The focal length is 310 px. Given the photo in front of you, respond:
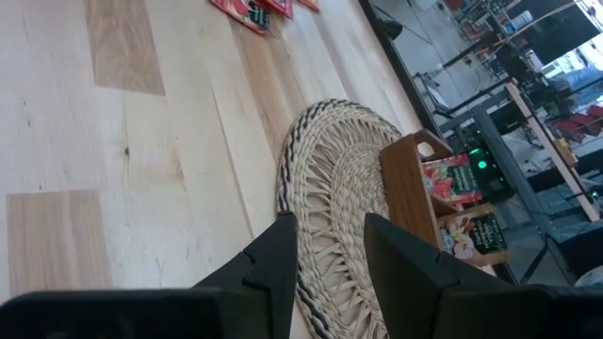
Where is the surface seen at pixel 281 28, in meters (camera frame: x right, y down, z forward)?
(-0.028, -0.185, 0.395)

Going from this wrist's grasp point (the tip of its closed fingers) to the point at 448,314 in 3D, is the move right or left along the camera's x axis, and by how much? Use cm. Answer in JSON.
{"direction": "right", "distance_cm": 1.7}

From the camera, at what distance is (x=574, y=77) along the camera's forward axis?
272.1 cm

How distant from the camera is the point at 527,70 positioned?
280.8cm

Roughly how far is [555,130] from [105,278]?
3.397 meters

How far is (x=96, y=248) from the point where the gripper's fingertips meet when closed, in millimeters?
132

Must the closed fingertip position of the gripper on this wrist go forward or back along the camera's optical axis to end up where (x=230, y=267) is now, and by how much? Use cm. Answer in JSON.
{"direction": "back", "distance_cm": 4.2}

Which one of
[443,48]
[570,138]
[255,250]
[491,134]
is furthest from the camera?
[443,48]

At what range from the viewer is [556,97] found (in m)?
2.787

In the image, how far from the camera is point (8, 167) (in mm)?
152

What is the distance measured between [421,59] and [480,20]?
86.4 cm

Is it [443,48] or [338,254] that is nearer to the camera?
[338,254]

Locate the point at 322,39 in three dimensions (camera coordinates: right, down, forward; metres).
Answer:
(0.030, -0.201, 0.463)

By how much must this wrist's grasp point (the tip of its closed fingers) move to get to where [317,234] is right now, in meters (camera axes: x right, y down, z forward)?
(0.002, 0.037, 0.156)

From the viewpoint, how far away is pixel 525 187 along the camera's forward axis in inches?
101.32

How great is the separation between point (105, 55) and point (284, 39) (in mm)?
225

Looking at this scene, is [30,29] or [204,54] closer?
[30,29]

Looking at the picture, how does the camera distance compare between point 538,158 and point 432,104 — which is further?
point 432,104

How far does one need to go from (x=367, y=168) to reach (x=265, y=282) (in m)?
0.324

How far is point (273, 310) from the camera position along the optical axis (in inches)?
2.47

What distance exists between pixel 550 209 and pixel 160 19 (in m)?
3.305

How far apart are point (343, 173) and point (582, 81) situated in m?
3.512

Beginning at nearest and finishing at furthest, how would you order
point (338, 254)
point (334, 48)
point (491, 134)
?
1. point (338, 254)
2. point (334, 48)
3. point (491, 134)

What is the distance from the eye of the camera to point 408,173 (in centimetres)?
35.4

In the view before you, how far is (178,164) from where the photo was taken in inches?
8.42

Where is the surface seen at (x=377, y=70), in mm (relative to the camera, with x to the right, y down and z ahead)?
(137, -186, 560)

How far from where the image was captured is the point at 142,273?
0.557ft
